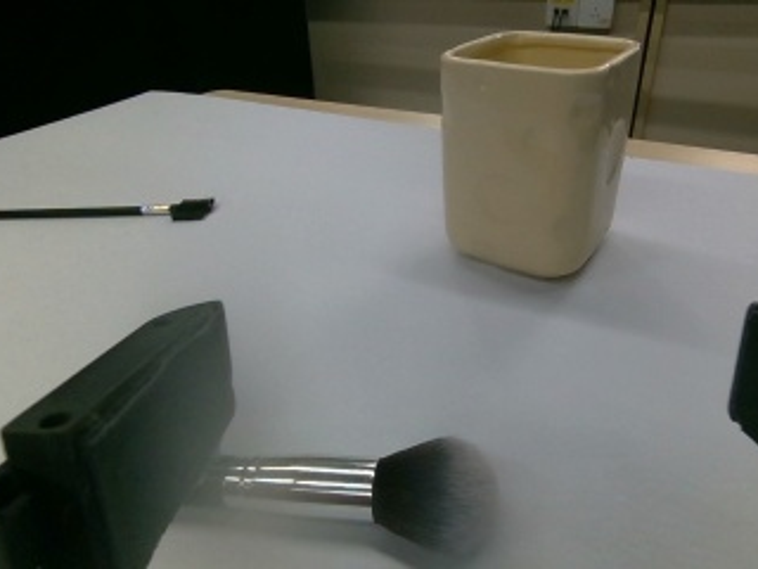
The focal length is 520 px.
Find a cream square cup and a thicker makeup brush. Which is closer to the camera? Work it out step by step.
Cream square cup: pixel (538, 150), depth ≈ 23.1 cm
Thicker makeup brush: pixel (396, 487), depth ≈ 15.7 cm
Compare the depths: 15.7 < 23.1
Closer to the camera: thicker makeup brush
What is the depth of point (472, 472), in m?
0.154
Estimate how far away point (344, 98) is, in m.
1.786
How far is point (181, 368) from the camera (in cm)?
7.2
